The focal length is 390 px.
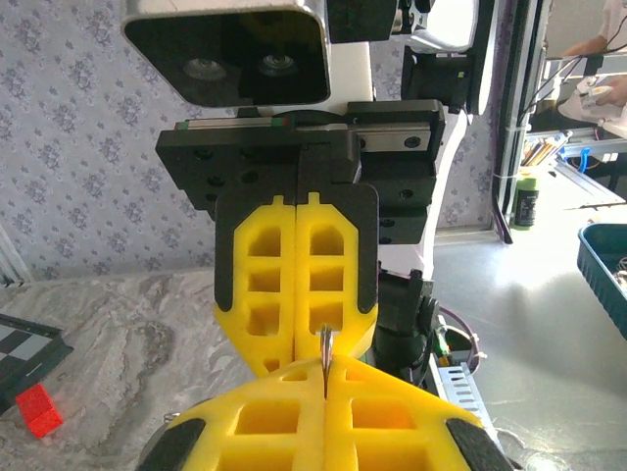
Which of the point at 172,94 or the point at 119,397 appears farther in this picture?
the point at 172,94

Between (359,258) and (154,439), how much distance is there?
0.46 metres

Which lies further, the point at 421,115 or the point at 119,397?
the point at 119,397

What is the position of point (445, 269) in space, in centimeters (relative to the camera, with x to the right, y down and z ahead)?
(22.3, 5.8, 67.5)

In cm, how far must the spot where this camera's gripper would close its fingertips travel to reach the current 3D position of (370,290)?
3.3

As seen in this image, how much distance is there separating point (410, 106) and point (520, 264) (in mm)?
624

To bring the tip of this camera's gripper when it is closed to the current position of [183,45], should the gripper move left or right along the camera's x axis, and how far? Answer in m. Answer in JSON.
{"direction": "left", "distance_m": 0.032}

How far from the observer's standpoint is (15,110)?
66.5 centimetres

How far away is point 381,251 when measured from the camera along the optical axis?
0.44 m

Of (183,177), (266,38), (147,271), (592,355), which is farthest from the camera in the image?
(147,271)

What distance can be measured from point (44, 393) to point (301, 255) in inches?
21.42

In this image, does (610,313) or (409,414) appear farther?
(610,313)

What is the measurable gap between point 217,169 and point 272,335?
61 millimetres

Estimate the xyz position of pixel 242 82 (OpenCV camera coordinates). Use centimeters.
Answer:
(-2.1, -4.2, 10.5)

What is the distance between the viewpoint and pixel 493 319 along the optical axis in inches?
22.23

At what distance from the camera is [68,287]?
2.414 feet

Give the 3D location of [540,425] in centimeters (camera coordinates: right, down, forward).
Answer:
(24.7, 21.0, 42.3)

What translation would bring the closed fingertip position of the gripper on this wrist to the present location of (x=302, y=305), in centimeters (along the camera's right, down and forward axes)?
(-0.6, -1.4, 2.3)

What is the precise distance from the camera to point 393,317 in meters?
0.43

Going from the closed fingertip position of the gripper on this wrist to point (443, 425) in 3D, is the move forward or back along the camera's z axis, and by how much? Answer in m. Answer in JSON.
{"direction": "back", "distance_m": 0.031}

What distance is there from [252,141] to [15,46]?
2.377 ft

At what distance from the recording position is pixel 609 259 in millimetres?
623

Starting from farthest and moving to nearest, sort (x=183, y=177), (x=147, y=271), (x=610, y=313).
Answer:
1. (x=147, y=271)
2. (x=610, y=313)
3. (x=183, y=177)

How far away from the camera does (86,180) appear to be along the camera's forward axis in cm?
73.4

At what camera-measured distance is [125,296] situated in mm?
694

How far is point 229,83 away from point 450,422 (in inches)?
3.76

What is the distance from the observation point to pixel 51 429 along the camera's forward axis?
475 mm
